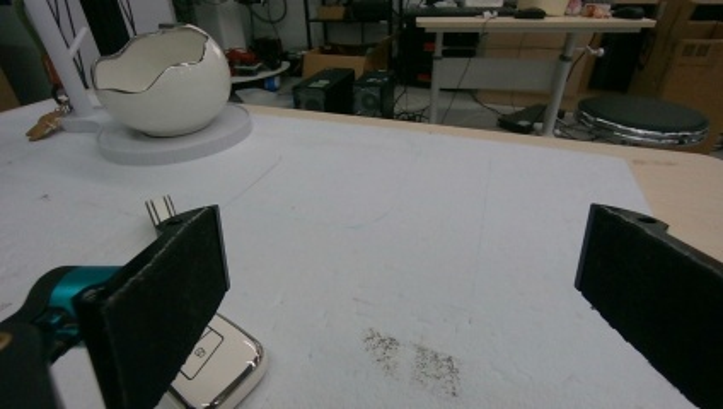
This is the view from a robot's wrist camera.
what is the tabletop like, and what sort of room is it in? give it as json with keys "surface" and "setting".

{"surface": "wooden table with a white covering, a bit scuffed", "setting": "cluttered indoor workspace or lab"}

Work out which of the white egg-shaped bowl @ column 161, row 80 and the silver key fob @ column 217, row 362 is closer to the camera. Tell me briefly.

Pretty sure it's the silver key fob.

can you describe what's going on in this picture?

two black gripper jaws are open over a table with a white covering. a white bowl shaped like a cracked egg sits at the back left, and a shiny silver object with button markings is partly hidden by the left jaw. behind the table there's a cluttered room with another desk, a round stool and some boxes.

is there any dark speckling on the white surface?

yes, there are some dark specks on it between the jaws, near the bottom of the photo.

